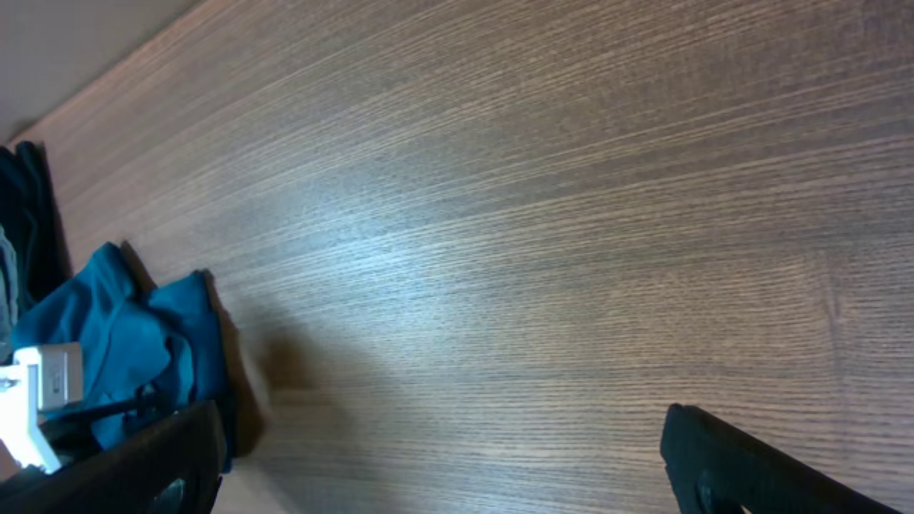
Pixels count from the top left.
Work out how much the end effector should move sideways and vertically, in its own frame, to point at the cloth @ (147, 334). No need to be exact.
left 26 cm, down 15 cm

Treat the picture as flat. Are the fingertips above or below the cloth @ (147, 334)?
below

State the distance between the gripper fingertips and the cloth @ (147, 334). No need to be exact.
39 cm

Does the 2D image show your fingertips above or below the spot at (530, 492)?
above

